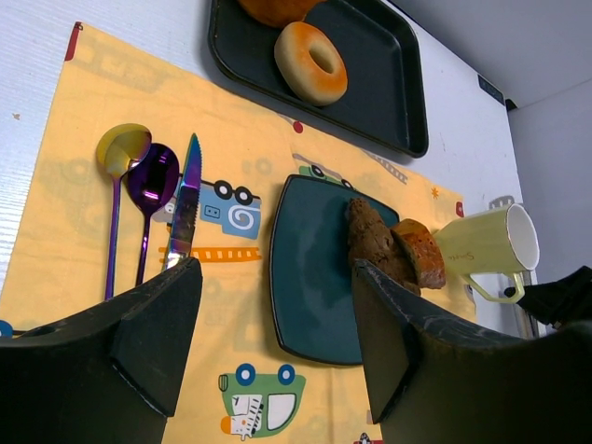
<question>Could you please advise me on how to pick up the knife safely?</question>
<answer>Please grasp it by the handle and keep the blade pointed away from anyone nearby.</answer>
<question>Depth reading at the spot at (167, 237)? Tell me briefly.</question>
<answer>29.6 cm.</answer>
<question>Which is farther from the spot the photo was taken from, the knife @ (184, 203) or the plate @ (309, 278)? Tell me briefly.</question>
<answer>The plate is farther.</answer>
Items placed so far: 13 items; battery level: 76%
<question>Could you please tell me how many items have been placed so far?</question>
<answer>13 items</answer>
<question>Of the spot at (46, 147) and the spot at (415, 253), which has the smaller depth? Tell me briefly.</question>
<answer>It looks like the spot at (46, 147) is nearer.</answer>
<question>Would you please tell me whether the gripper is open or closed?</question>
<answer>The gripper is open.</answer>
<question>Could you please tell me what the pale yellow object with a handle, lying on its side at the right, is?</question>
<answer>A mug</answer>
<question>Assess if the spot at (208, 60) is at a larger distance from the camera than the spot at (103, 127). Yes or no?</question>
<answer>Yes</answer>
